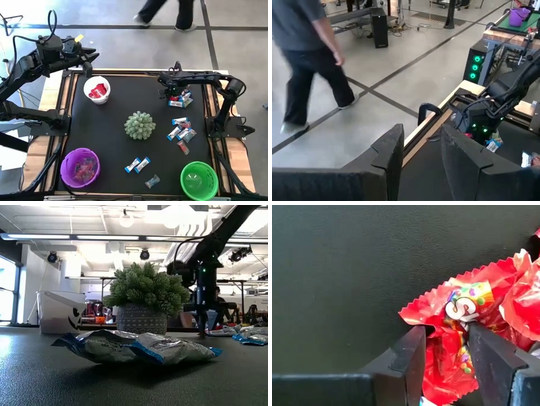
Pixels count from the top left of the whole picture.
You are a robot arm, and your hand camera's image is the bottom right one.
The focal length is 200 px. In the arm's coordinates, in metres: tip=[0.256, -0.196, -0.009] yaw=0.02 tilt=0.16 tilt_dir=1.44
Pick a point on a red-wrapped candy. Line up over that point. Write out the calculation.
Red-wrapped candy: pixel (446, 347)
Going straight down, the gripper lands at: (450, 330)
Offset right in the image ≈ -0.003 m
Offset up in the image ≈ -0.005 m
Image right, in the arm's axes = (cos(yaw), sin(yaw)) = (cos(0.02), sin(0.02)) = (1.000, 0.020)
Image up, in the arm's axes = (-sin(yaw), cos(yaw)) = (-0.020, 1.000)
Move = offset right × image right + offset up × image up = -0.003 × (1.000, 0.020) + (-0.005) × (-0.020, 1.000) = (-0.003, -0.005) m
Goal = tip + move = (0.256, -0.196) + (-0.003, -0.005) = (0.253, -0.201) m
Length of the move = √((-0.003)² + (-0.005)²) = 0.006 m
Lined up before moving (within 0.02 m)? 0.006 < 0.02, so yes
